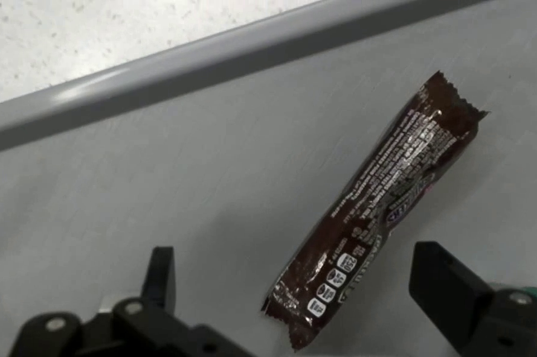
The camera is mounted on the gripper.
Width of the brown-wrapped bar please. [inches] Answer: Measured across, the brown-wrapped bar comes to 1.1 in.
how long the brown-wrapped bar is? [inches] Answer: Physically, the brown-wrapped bar is about 5.1 in in length.
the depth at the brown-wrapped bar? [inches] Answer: The estimated depth of the brown-wrapped bar from the camera is 7.3 in.
